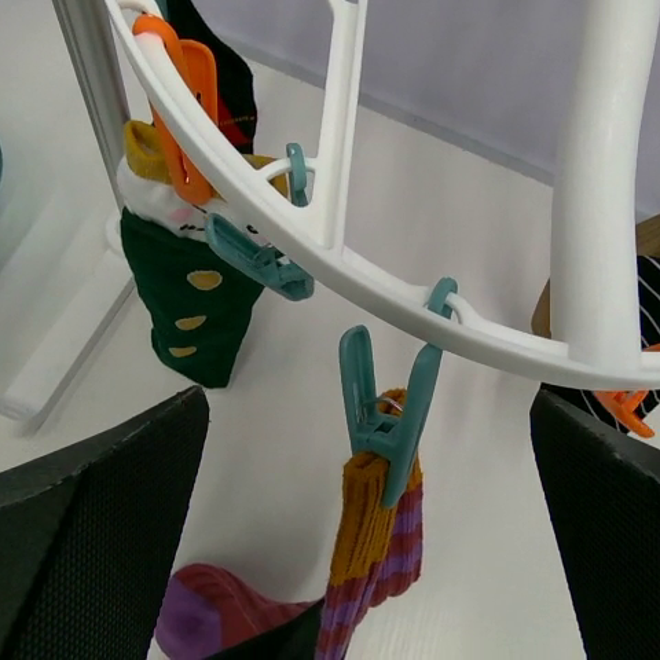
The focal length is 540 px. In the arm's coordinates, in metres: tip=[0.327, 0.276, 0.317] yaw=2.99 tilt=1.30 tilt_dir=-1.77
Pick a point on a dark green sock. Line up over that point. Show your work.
Dark green sock: at (198, 299)
Where the gripper would land: (352, 416)
Gap right in the image ~ -0.070 m
Gap up in the image ~ 0.092 m
Image right, in the arm's axes = (cos(yaw), sin(yaw)) = (cos(2.99), sin(2.99)) = (-0.989, 0.151)
Image up, in the arm's axes = (-sin(yaw), cos(yaw)) = (-0.151, -0.989)
Move = gap right * image right + gap up * image up = -0.070 * (-0.989, 0.151) + 0.092 * (-0.151, -0.989) = (0.055, -0.102) m
Goal = tip + move = (0.327, 0.276) + (0.055, -0.102) = (0.382, 0.174) m
Length of the move = sqrt(0.055**2 + (-0.102)**2) = 0.116 m
Lined up already (within 0.02 m)? 0.116 >= 0.02, so no
